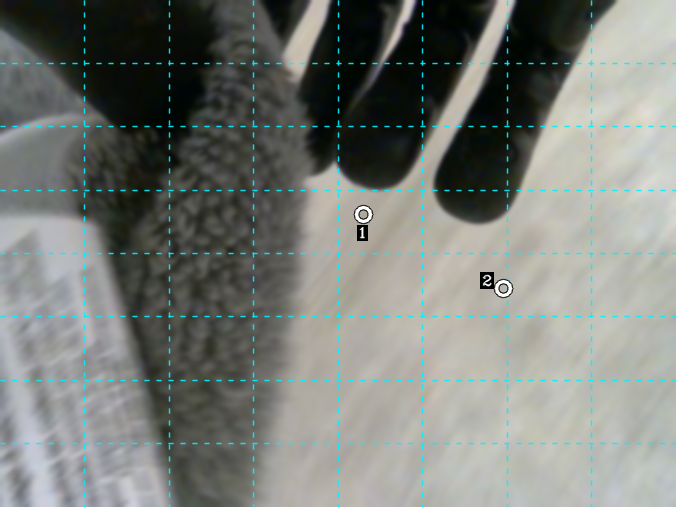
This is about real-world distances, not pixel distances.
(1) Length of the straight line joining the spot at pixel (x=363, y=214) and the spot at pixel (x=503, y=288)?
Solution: 17.0 cm
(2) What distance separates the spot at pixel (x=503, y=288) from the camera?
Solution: 57.3 cm
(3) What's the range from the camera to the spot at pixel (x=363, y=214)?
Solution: 63.2 cm
